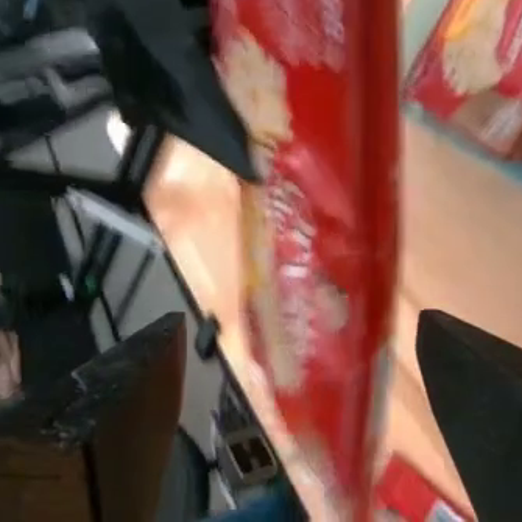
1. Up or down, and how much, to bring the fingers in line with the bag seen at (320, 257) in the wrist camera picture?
0.3cm up
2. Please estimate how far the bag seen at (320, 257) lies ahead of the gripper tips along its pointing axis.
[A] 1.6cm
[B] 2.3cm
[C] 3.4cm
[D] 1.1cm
[C]
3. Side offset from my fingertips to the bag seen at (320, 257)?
0.8cm to the right
